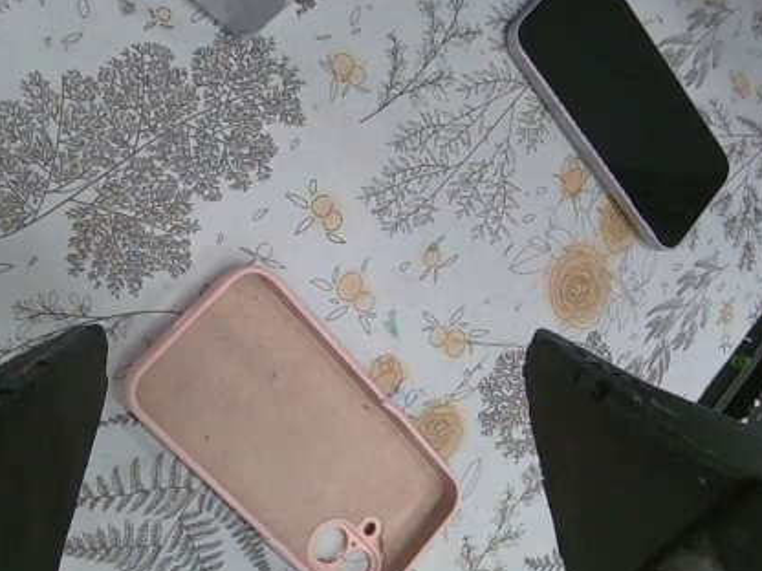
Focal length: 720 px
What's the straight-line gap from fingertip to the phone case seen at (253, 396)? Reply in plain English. Around 14.8 centimeters, I'd say.
